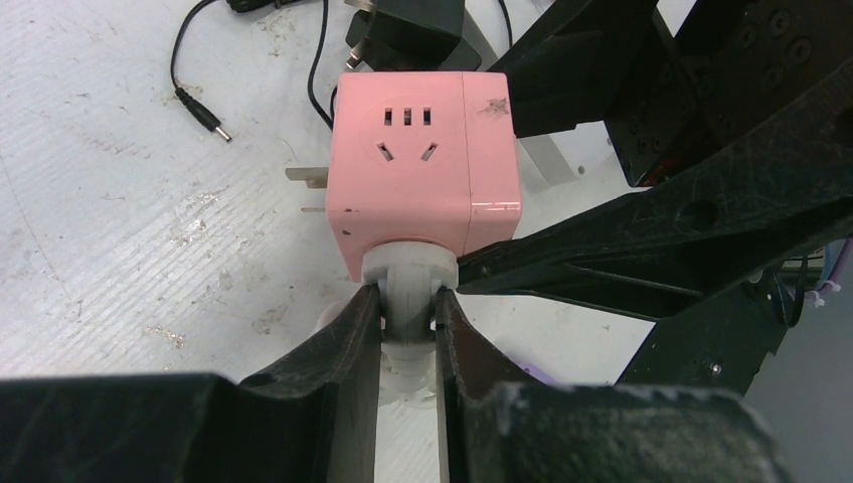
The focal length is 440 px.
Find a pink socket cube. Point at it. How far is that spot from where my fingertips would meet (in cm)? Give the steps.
Where the fingertips would meet: at (409, 296), depth ~ 14.9 cm
Pink socket cube: at (424, 186), depth ~ 13.0 cm
Ahead = object depth - fingertip depth = 13.0 - 14.9 = -1.9 cm
Right of the fingertips ~ 0.5 cm
Down from the fingertips ~ -3.5 cm
Total distance = sqrt(ahead**2 + right**2 + down**2) = sqrt((-1.9)**2 + 0.5**2 + (-3.5)**2) = 4.0 cm
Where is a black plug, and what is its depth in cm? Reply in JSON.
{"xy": [199, 111], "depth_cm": 23.2}
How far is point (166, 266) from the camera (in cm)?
22.8
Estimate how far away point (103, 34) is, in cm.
22.2
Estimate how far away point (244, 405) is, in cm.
3.3
